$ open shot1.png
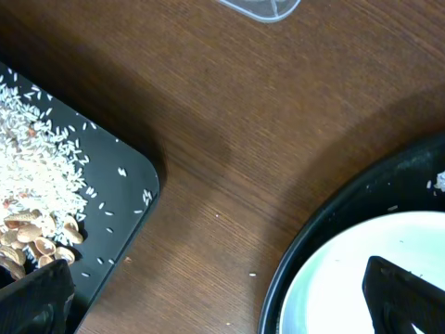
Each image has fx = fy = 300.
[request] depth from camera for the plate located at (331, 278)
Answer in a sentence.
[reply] From the lens, the plate located at (331, 278) is about 231 mm away.
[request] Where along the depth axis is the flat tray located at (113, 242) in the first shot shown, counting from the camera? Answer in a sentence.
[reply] From where the picture was taken, the flat tray located at (113, 242) in the first shot shown is about 252 mm away.
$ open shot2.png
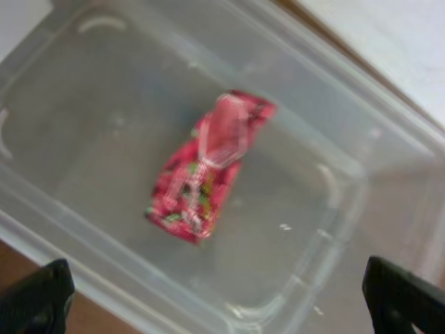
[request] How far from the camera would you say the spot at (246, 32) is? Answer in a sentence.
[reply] The distance from the camera to the spot at (246, 32) is 214 mm.
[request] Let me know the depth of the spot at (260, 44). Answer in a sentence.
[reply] Along the camera's viewing axis, the spot at (260, 44) is 215 mm out.
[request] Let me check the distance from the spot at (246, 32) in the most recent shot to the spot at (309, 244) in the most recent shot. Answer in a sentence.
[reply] The Euclidean distance from the spot at (246, 32) in the most recent shot to the spot at (309, 244) in the most recent shot measures 182 mm.
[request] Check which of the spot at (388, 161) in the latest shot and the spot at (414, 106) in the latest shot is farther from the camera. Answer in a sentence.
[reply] Between the spot at (388, 161) in the latest shot and the spot at (414, 106) in the latest shot, the more distant from the lens is the spot at (414, 106) in the latest shot.
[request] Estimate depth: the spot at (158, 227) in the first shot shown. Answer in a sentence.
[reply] The range from the camera to the spot at (158, 227) in the first shot shown is 249 mm.
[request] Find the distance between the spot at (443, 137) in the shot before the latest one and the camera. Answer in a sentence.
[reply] Looking through the camera, the spot at (443, 137) in the shot before the latest one is about 196 mm away.
